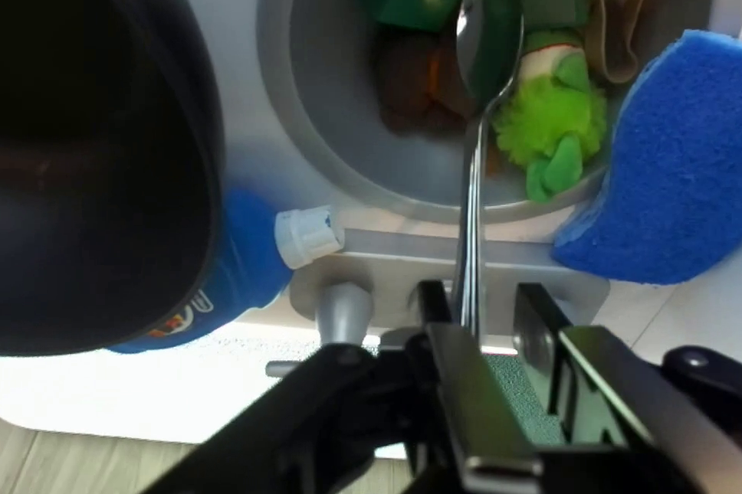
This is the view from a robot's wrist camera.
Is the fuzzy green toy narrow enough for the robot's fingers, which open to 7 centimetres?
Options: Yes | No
Yes
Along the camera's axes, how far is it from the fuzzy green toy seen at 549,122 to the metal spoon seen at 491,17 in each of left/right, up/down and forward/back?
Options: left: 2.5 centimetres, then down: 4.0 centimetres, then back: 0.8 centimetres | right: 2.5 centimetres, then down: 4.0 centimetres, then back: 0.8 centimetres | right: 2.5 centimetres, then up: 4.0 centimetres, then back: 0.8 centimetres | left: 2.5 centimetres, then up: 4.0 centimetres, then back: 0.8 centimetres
left: 2.5 centimetres, then up: 4.0 centimetres, then back: 0.8 centimetres
